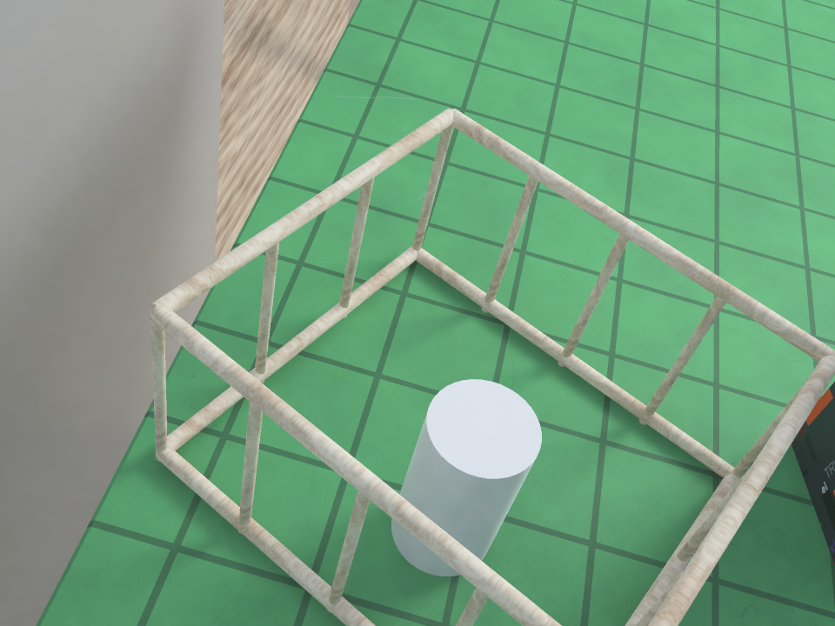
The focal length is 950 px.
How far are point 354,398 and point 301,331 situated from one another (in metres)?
0.044

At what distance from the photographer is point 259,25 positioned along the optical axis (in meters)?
1.962

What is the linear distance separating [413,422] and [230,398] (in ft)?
0.266

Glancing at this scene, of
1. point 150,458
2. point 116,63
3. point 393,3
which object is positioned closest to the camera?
point 150,458

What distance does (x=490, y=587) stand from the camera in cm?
27.4

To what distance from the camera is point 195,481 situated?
1.230ft

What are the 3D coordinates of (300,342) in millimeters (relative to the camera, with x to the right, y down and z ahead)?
(-53, 13, 430)

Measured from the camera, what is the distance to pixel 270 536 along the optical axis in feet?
1.199

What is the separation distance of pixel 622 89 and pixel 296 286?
287mm

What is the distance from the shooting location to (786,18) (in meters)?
0.731

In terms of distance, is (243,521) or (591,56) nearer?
(243,521)

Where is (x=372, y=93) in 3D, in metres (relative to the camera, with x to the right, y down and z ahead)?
(-0.027, -0.132, 0.573)

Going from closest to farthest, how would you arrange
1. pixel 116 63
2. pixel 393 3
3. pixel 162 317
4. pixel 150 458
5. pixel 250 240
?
1. pixel 162 317
2. pixel 250 240
3. pixel 150 458
4. pixel 393 3
5. pixel 116 63

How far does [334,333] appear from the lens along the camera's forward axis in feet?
1.465

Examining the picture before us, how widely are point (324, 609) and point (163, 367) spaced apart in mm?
110

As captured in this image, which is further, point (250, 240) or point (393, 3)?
point (393, 3)

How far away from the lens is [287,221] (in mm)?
354

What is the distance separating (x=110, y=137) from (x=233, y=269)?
1.737 feet

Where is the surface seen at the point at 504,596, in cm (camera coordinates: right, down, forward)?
(2.5, 8.1, 27.3)

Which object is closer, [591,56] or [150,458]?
[150,458]

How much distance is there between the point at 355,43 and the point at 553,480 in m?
0.323

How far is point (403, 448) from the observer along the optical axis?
0.412 meters

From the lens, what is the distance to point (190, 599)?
0.352m
